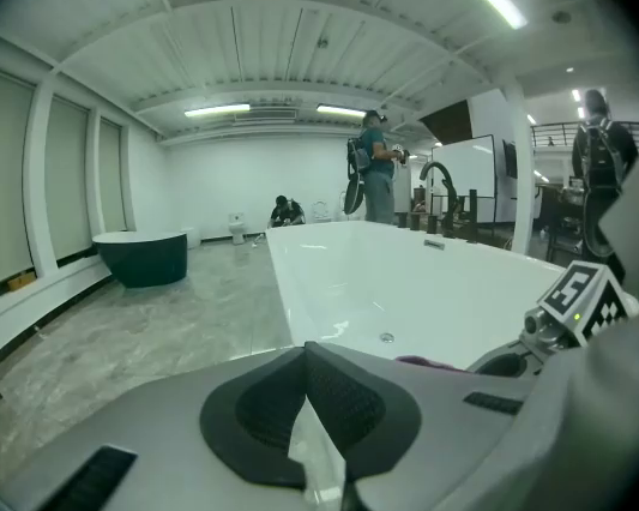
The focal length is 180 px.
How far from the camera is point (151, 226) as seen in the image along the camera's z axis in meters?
2.705

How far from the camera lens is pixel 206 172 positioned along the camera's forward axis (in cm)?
354.0

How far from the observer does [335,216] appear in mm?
4656

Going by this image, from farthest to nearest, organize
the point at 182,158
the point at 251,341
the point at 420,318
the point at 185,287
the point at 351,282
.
the point at 182,158 → the point at 185,287 → the point at 351,282 → the point at 251,341 → the point at 420,318

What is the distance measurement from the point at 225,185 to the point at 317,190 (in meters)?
2.202

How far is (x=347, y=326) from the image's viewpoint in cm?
88.9

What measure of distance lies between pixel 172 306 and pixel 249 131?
3808 millimetres

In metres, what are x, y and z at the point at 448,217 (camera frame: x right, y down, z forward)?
(0.539, -0.157, 0.671)

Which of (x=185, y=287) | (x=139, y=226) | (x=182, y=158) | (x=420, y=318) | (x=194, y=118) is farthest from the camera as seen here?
(x=182, y=158)

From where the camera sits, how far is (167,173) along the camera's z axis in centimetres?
317.6

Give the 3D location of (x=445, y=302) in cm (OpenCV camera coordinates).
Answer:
(51.5, 19.0, 65.6)

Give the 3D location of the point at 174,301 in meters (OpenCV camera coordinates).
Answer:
(-1.278, 0.411, 1.291)

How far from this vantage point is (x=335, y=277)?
51.29 inches

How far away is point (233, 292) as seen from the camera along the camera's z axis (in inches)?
59.74

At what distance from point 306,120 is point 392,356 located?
4.946 metres

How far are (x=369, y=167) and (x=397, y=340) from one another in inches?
67.23

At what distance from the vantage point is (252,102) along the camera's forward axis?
2732 millimetres

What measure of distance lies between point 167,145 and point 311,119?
342.4cm

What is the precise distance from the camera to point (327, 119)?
3.880 m

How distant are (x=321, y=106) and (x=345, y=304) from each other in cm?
342.7

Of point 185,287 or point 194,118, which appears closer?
point 185,287

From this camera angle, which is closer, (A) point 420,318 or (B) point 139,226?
(A) point 420,318

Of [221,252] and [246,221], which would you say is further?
[246,221]
